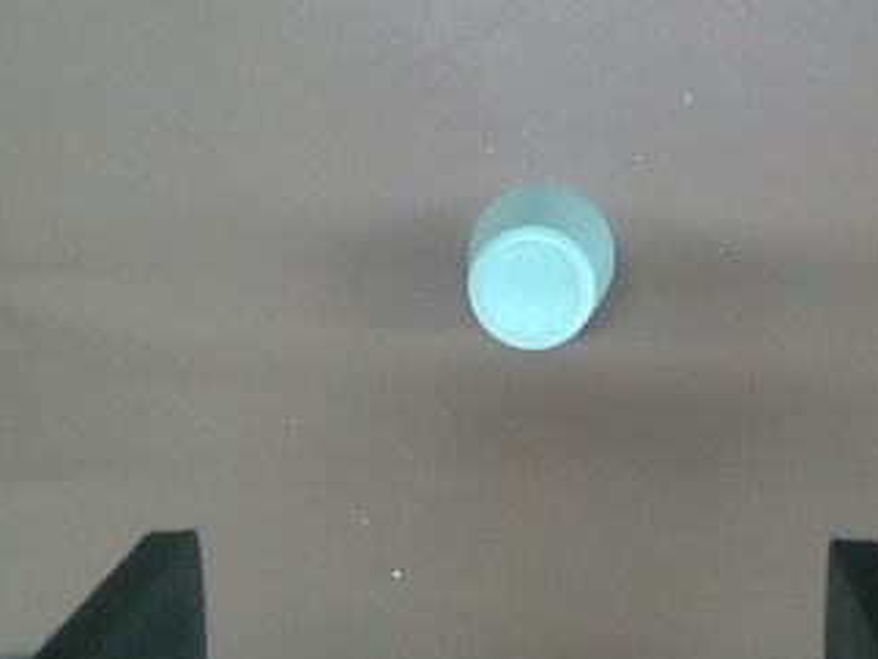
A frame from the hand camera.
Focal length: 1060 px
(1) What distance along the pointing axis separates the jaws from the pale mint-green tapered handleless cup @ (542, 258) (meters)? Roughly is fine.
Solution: 0.30 meters
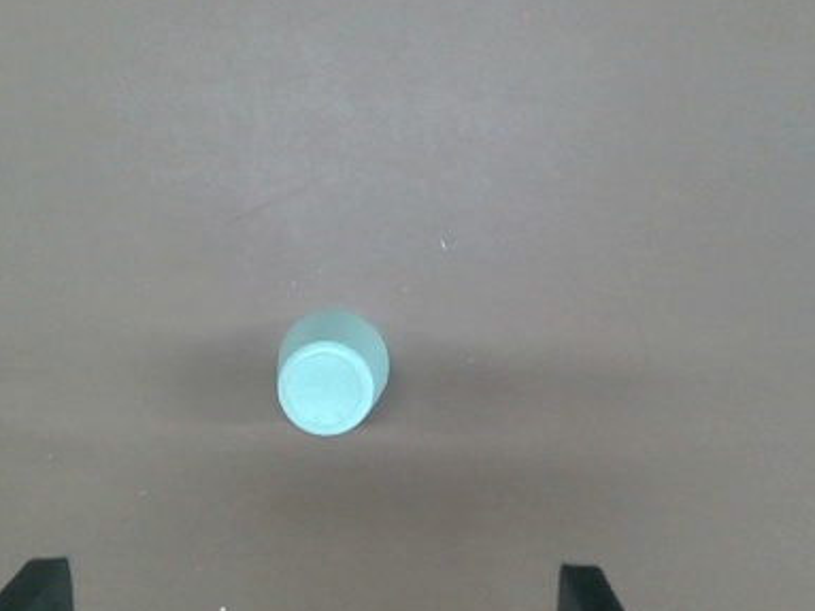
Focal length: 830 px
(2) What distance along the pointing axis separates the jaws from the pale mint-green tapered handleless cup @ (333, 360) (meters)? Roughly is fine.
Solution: 0.31 meters
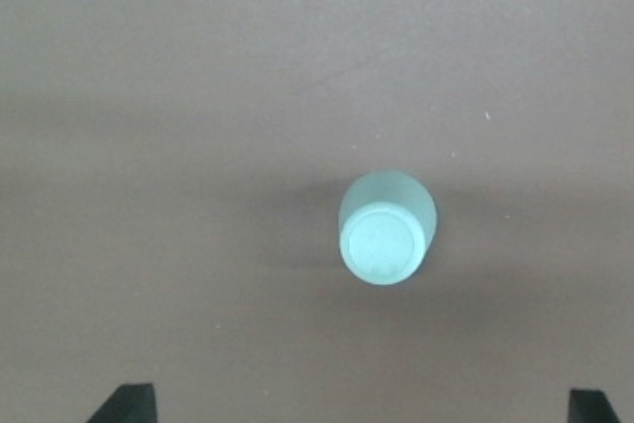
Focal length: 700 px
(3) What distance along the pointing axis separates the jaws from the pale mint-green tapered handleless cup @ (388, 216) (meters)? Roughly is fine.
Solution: 0.29 meters
